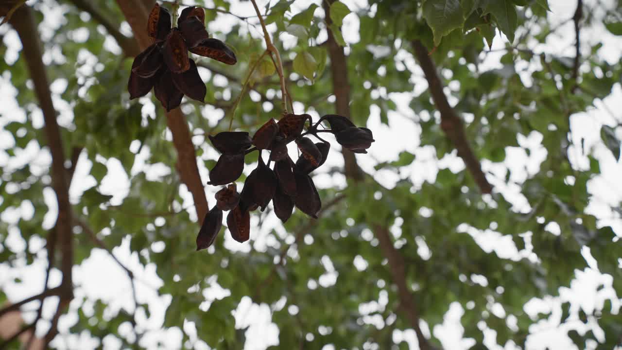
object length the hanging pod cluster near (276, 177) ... 0.18 m
